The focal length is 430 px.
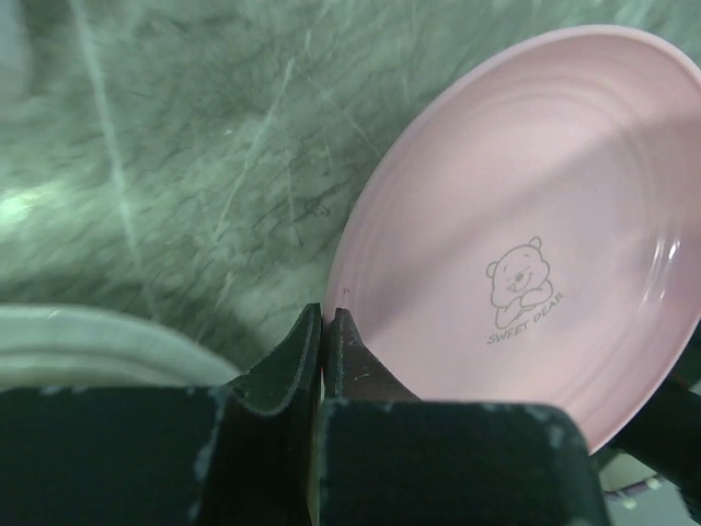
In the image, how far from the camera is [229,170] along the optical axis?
201 mm

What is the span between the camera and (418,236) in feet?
0.523

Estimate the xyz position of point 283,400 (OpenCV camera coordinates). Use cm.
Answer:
(-1.1, 2.2, 7.0)

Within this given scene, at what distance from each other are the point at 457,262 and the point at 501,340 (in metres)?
0.050

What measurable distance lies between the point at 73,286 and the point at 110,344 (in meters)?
0.049

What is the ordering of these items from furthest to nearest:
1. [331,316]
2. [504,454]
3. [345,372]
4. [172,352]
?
1. [172,352]
2. [331,316]
3. [345,372]
4. [504,454]

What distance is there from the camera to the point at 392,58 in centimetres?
21.6

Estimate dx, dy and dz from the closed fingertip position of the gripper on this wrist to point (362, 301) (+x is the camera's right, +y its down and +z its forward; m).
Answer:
(0.011, -0.005, 0.008)

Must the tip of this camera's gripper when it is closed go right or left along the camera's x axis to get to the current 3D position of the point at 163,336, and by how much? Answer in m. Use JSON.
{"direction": "left", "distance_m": 0.067}

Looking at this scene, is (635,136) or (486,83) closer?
(486,83)

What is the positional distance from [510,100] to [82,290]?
0.194 meters

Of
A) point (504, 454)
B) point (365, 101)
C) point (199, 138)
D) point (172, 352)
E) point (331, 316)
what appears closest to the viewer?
point (504, 454)

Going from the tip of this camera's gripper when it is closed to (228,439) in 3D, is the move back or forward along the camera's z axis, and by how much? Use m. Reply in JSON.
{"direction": "back", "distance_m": 0.110}

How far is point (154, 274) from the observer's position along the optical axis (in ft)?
0.657

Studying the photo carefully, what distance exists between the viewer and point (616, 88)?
16.1 centimetres

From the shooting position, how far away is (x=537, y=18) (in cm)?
23.9

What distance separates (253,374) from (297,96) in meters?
0.156

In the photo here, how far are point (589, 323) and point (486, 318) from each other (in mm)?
64

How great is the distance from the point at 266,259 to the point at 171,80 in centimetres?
9.1

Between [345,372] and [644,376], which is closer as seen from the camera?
[345,372]

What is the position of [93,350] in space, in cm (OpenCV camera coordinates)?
(-9.5, 3.1, 15.8)

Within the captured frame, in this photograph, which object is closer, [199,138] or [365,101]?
[199,138]

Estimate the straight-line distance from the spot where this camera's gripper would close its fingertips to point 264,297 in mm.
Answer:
81

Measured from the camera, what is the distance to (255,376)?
0.085 m

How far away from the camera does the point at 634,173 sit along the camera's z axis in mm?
186

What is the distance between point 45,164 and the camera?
6.93 inches

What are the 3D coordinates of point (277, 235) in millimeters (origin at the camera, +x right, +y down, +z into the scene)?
(-36, -16, 216)
